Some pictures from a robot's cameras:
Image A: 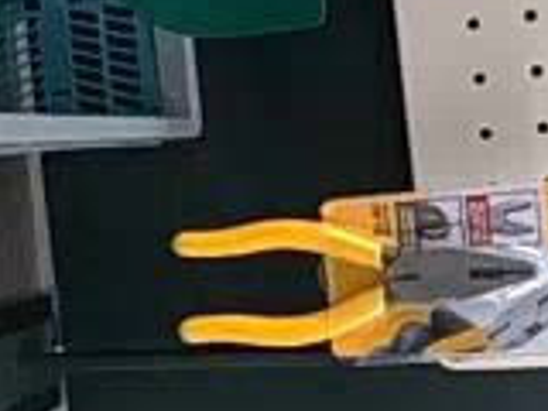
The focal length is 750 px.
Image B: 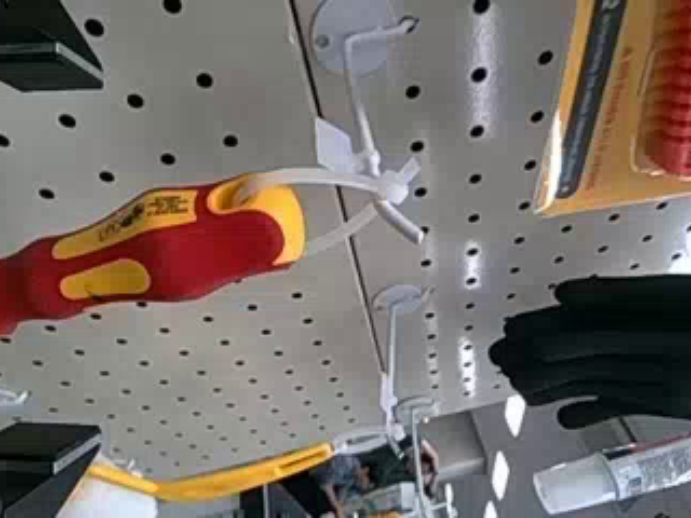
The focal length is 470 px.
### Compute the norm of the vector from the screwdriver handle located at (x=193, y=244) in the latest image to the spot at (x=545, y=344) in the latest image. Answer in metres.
about 0.195 meters

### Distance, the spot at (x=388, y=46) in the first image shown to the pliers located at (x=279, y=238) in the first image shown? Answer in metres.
about 0.160 meters

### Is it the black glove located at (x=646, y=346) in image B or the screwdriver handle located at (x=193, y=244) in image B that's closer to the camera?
the screwdriver handle

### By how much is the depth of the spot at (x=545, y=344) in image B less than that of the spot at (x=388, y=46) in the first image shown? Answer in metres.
0.187 meters

